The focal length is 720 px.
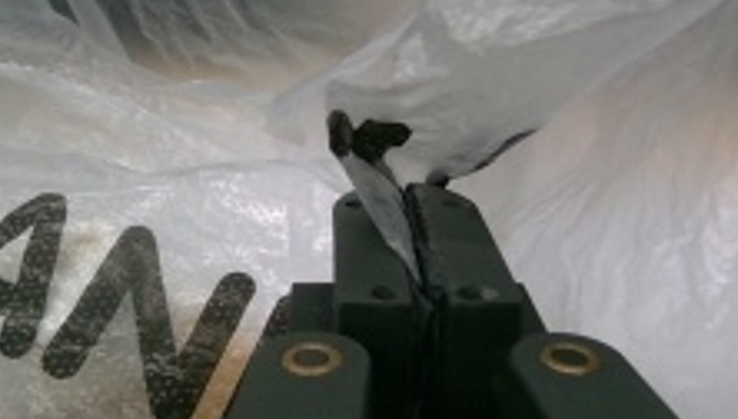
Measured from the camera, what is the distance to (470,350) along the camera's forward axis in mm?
80

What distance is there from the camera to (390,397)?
0.267 feet

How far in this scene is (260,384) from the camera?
68 mm

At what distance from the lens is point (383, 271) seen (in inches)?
3.50

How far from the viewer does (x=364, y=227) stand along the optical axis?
0.101 m

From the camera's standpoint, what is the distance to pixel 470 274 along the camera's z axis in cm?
8.6

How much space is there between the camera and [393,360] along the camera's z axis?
8.1 centimetres

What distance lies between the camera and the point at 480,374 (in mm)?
80

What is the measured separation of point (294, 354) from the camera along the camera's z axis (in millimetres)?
73
